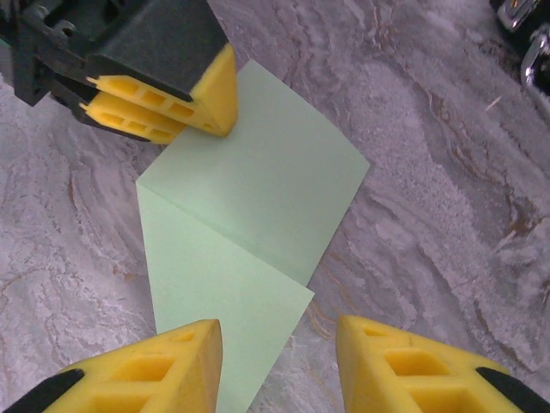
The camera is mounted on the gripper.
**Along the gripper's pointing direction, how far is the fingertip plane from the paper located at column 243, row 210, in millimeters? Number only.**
90

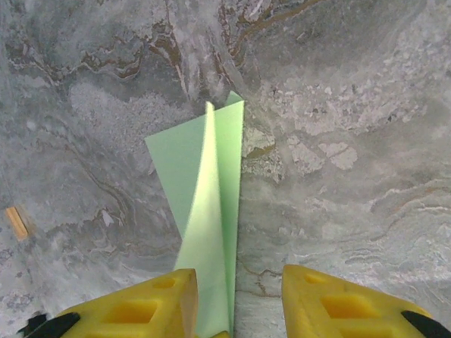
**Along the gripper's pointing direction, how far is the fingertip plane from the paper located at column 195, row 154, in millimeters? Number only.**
104

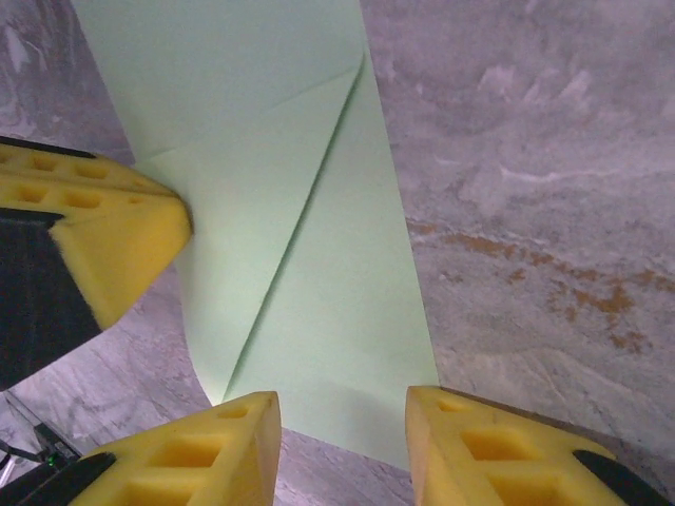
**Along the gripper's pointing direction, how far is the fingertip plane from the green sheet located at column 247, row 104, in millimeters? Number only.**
39

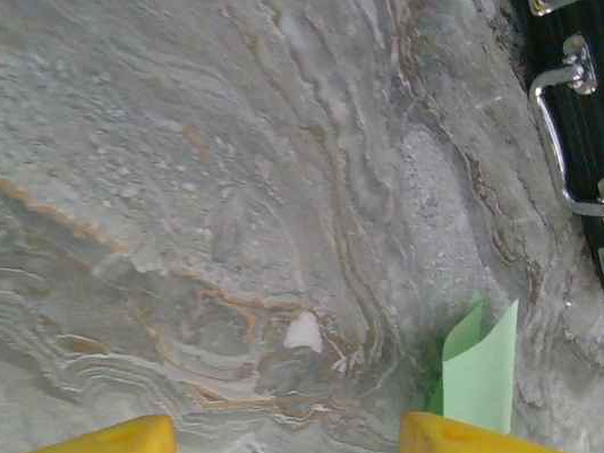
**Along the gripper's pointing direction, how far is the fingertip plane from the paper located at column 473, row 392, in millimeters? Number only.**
139

